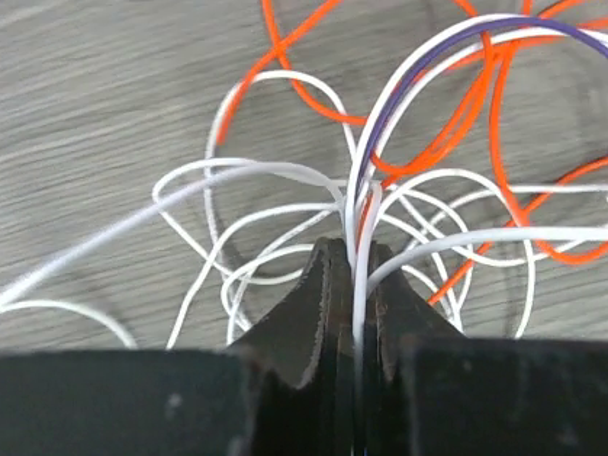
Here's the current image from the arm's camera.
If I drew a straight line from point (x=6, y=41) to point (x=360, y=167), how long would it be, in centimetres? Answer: Approximately 10.8 centimetres.
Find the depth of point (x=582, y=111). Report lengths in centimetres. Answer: Approximately 15.2 centimetres.
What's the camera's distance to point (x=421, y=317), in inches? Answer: Approximately 3.7 inches.
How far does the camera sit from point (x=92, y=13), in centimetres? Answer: Approximately 16.3 centimetres.
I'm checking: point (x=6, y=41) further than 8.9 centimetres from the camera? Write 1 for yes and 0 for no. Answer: 1
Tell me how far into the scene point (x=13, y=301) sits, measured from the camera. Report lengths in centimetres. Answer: Approximately 19.9 centimetres.
